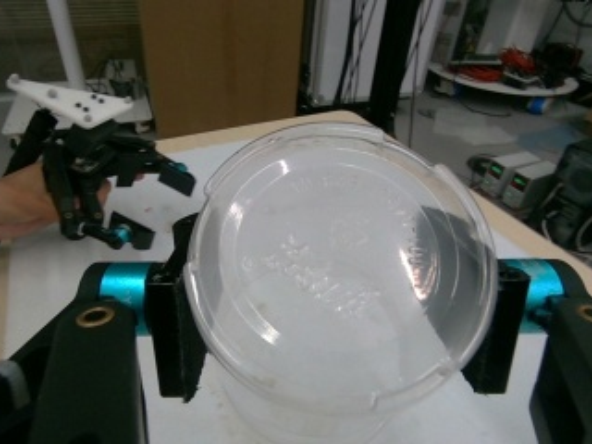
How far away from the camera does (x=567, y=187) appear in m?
1.46

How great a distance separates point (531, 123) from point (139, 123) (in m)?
2.30

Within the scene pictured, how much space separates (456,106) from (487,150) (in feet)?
2.02

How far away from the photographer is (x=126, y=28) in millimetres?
1993

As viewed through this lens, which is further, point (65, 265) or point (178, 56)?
point (178, 56)

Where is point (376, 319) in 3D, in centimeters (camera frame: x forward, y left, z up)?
(7.9, -1.5, -1.9)

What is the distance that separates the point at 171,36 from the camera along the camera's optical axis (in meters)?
1.65

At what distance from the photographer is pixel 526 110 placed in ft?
8.84

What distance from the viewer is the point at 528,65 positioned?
2.58m

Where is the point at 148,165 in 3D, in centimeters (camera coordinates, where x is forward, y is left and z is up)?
(40.4, 15.1, 5.8)

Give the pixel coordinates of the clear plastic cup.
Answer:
(337,276)

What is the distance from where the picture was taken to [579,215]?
4.711ft

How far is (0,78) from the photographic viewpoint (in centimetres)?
192.9

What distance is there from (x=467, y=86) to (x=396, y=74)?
177.0 centimetres

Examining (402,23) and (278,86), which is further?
(278,86)

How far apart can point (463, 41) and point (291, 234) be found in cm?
340.8

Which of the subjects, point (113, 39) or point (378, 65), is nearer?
point (378, 65)

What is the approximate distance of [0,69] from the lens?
1.91 meters
